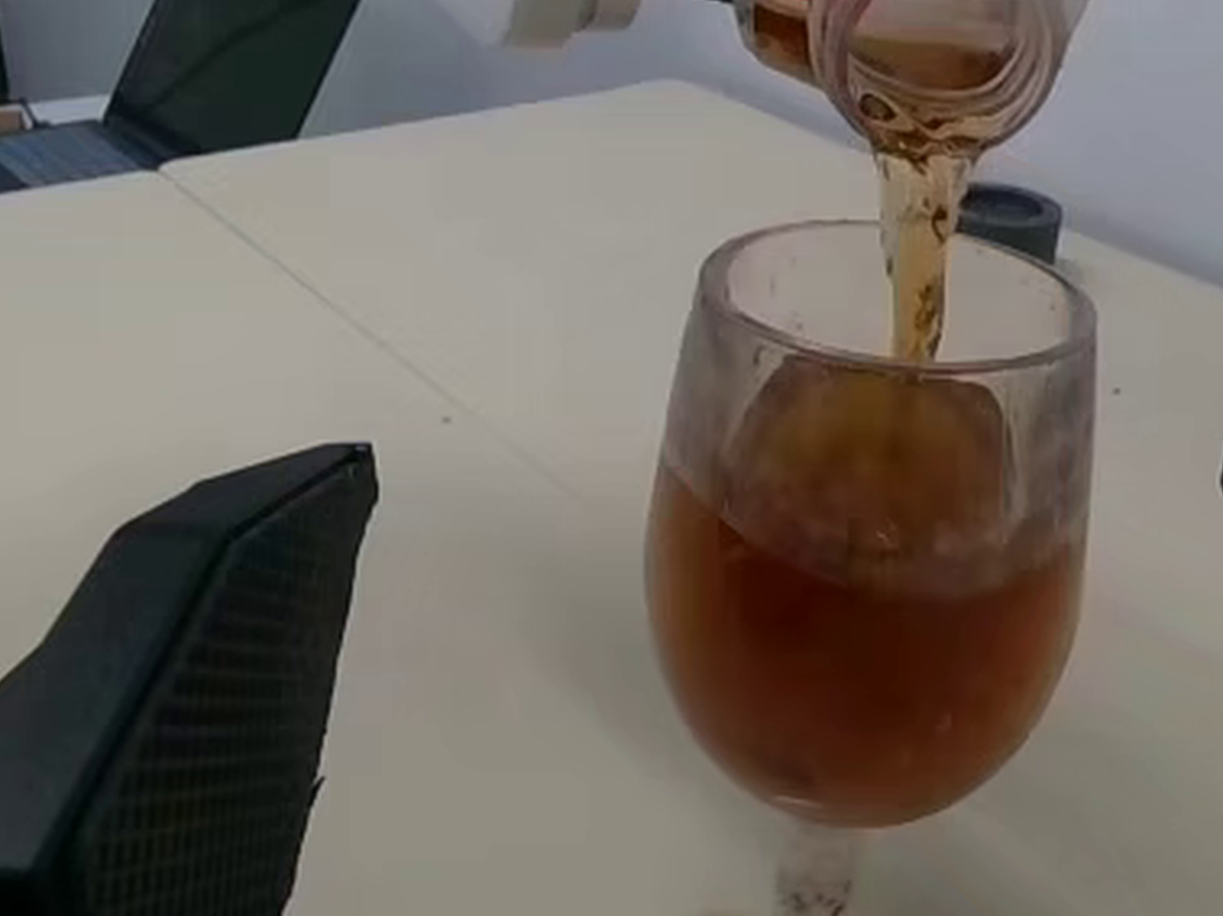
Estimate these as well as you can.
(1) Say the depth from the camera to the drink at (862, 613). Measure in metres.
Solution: Approx. 0.175m
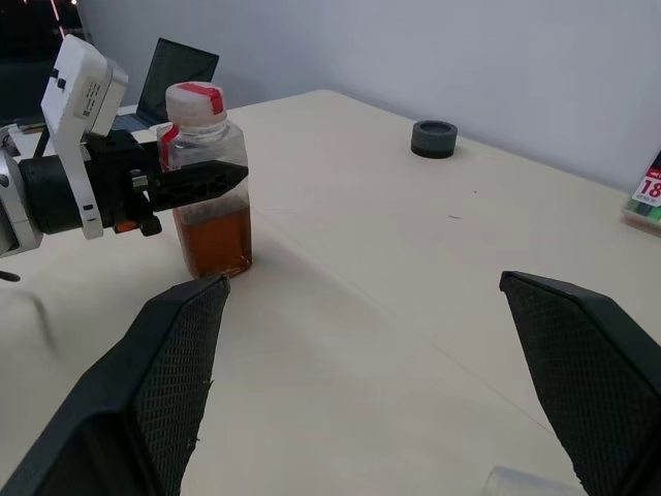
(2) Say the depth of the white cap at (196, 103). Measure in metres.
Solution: Approx. 0.263m
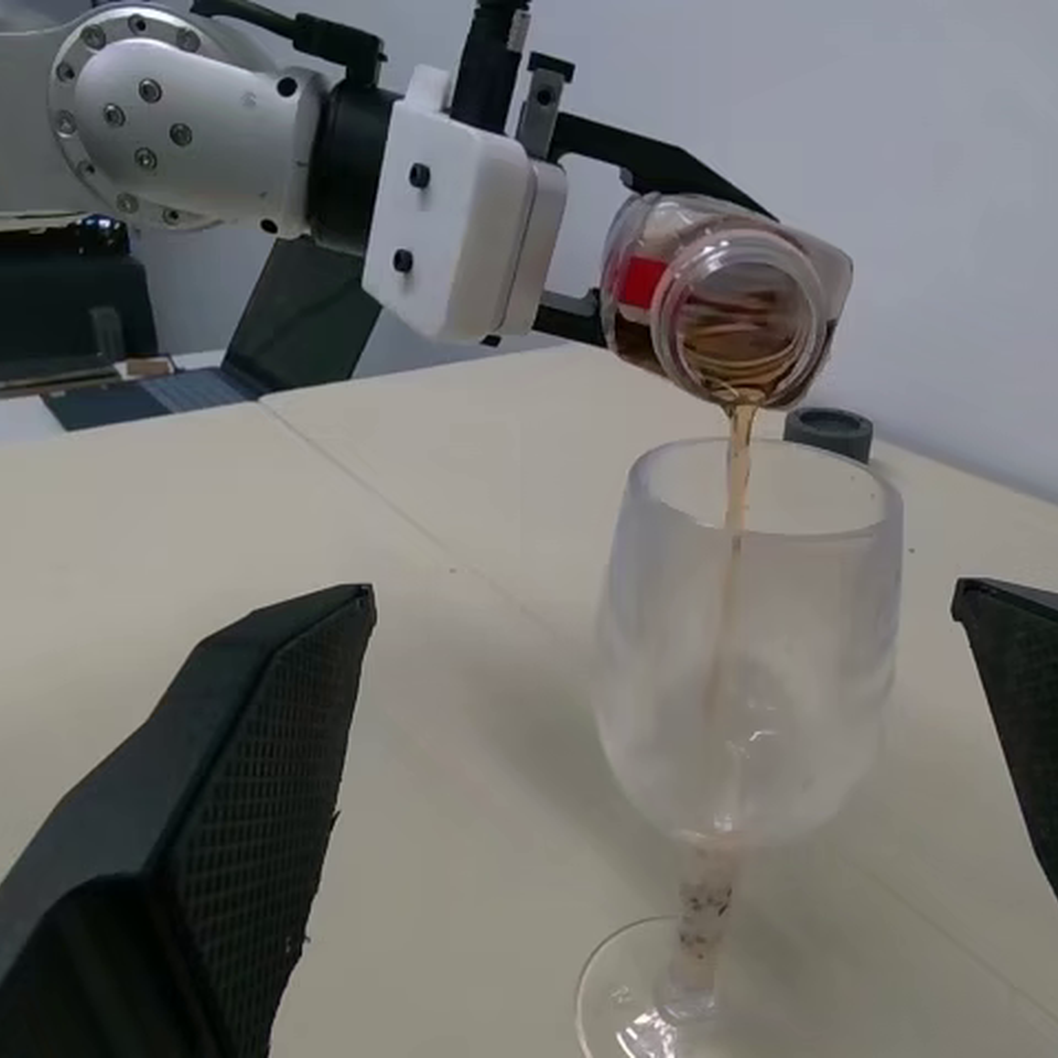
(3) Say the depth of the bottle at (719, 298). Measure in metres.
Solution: Approx. 0.191m
